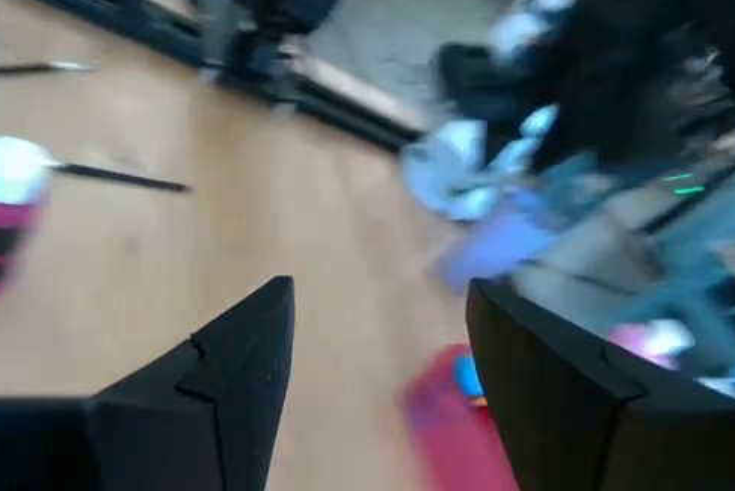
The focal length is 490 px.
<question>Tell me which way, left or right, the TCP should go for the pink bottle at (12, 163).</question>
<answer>Left</answer>
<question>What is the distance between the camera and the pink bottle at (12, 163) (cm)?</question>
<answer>23.3 cm</answer>
